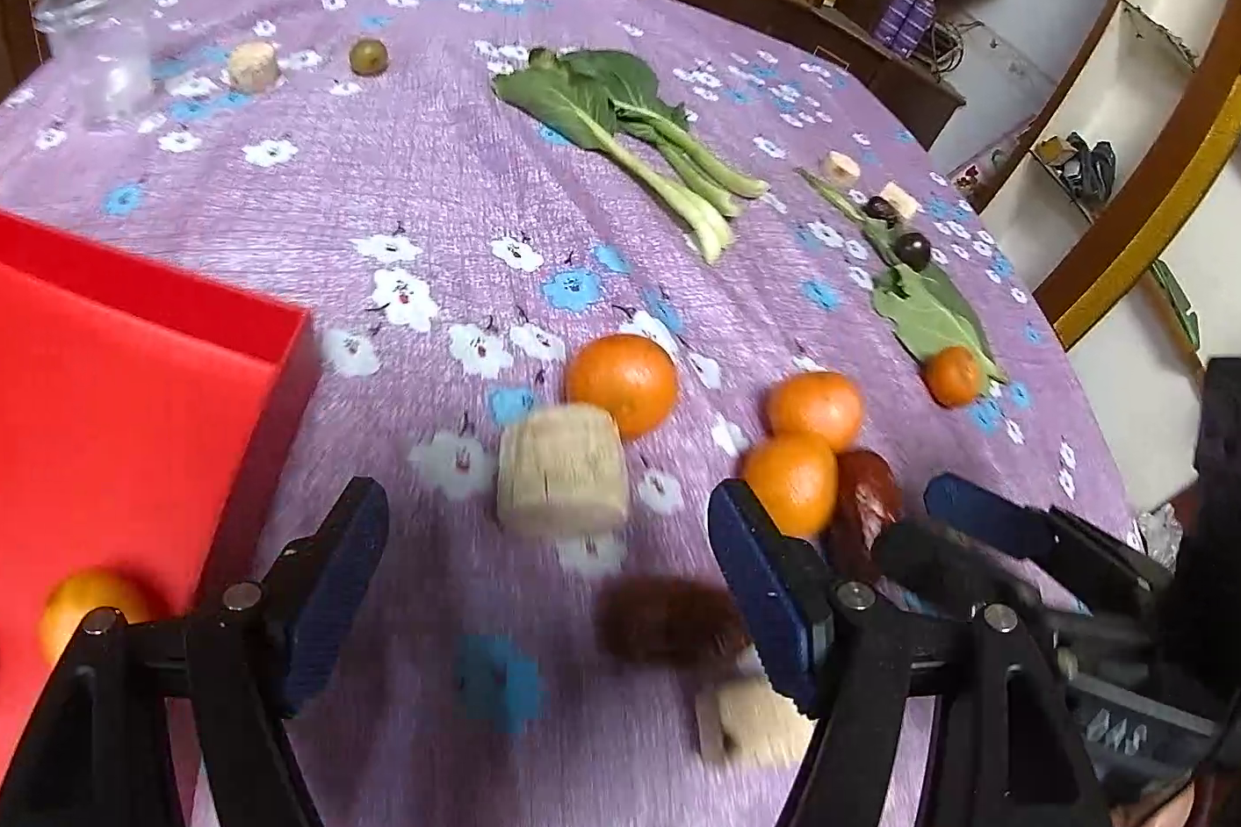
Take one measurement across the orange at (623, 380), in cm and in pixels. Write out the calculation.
True size ≈ 3.4 cm
Edge pixels: (578, 349), (670, 412)
Apparent size = √((670 − 578)² + (412 − 349)²) = 112 px
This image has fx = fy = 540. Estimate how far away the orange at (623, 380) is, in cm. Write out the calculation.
Depth = focal length × true size ÷ apparent size = 540 × 3.4 ÷ 112 = 16.4 cm
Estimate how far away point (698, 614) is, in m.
0.12
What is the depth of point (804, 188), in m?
0.33
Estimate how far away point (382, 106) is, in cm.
26.4
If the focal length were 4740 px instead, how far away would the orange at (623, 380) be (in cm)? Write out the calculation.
Depth = focal length × true size ÷ apparent size = 4740 × 3.4 ÷ 112 = 143.9 cm
